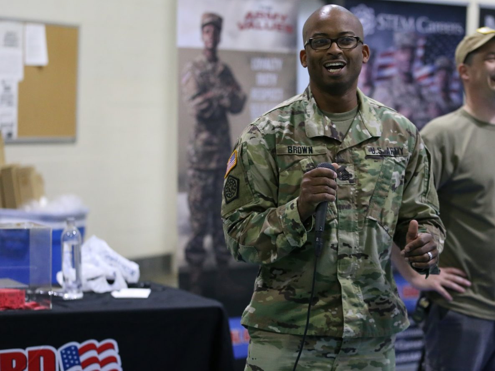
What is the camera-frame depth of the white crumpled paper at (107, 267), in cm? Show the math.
Edges: (81, 267), (139, 268)
Real span across the view ~ 21.3 cm
Apparent span = sqrt((139 - 81)**2 + (268 - 267)**2) = 58 px
Focal length ~ 1400 px
Distance = focal length * real span / apparent span = 1400 * 21.3 / 58 = 514.1 cm
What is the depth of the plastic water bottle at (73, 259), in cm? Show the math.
Edges: (70, 218), (72, 299)
Real span across the view ~ 28.6 cm
Apparent span = sqrt((72 - 70)**2 + (299 - 218)**2) = 81 px
Distance = focal length * real span / apparent span = 1400 * 28.6 / 81 = 494.3 cm
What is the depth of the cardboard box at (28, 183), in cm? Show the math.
Edges: (21, 165), (23, 204)
Real span across the view ~ 18.4 cm
Apparent span = sqrt((23 - 21)**2 + (204 - 165)**2) = 39 px
Distance = focal length * real span / apparent span = 1400 * 18.4 / 39 = 660.5 cm
